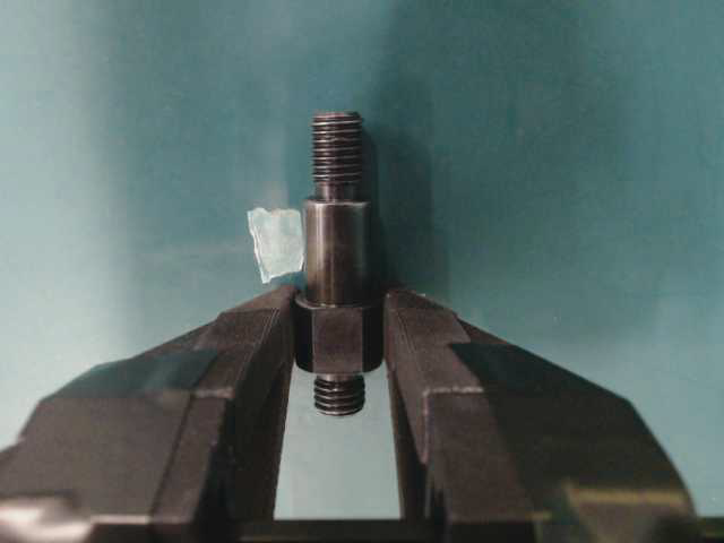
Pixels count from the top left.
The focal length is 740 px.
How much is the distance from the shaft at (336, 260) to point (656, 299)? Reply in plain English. Going straight from the shaft at (336, 260) to point (656, 299) covers 76 mm.
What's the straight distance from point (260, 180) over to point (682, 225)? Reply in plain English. The distance of point (260, 180) from point (682, 225) is about 95 mm.
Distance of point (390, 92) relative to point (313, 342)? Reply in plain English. A straight line from point (313, 342) to point (390, 92) would be 54 mm long.
